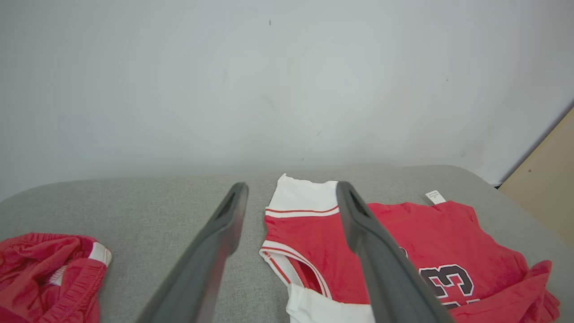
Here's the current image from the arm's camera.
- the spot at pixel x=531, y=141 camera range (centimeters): 104.0
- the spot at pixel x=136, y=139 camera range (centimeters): 49.0
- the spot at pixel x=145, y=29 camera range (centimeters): 38.5
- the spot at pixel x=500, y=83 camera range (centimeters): 73.6
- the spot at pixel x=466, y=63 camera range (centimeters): 64.2
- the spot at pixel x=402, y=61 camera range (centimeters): 57.7
